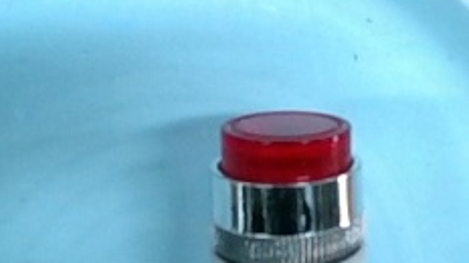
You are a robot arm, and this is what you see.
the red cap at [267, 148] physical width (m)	0.022
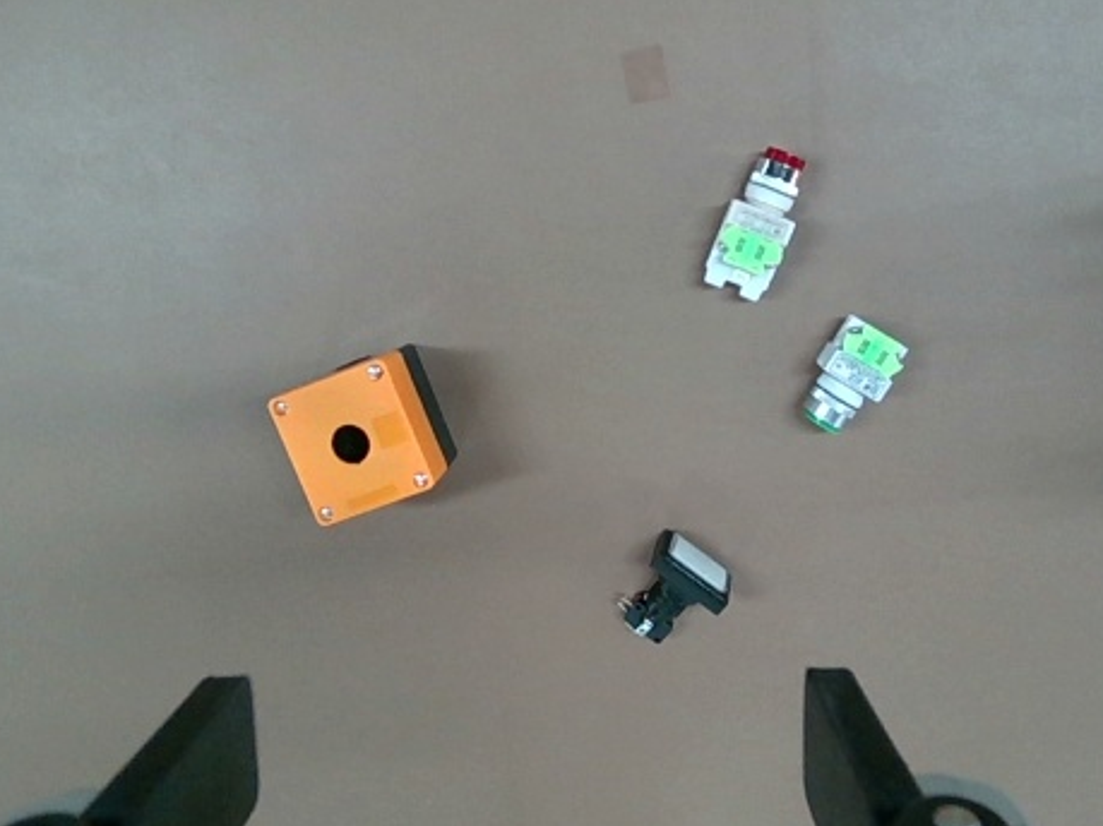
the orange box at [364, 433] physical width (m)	0.087
